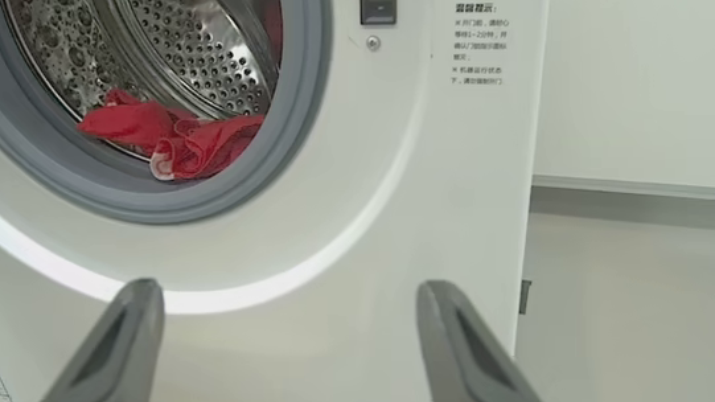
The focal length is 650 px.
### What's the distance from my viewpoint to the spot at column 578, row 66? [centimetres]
~99.2cm

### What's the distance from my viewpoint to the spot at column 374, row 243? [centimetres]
~46.0cm

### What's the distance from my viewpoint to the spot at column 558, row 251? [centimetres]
~105.1cm

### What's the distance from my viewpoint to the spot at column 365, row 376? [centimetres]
~51.9cm

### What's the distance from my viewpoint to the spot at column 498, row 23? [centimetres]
~38.4cm

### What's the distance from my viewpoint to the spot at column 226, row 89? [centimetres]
~86.5cm

